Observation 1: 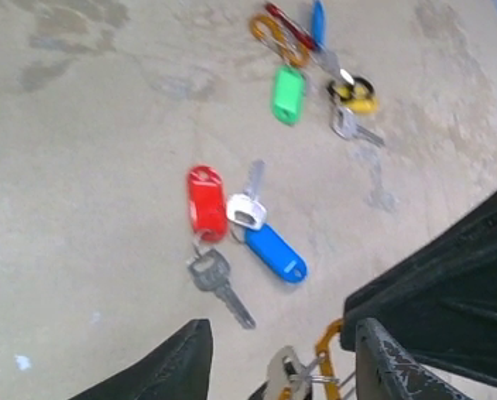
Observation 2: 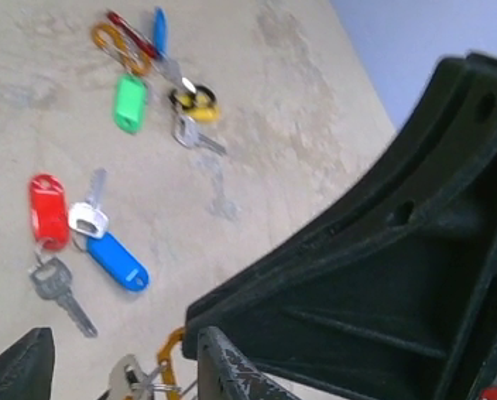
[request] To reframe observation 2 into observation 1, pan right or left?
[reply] left
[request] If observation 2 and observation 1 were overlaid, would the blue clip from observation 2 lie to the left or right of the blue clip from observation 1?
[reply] left
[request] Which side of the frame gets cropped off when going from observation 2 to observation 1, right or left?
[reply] right
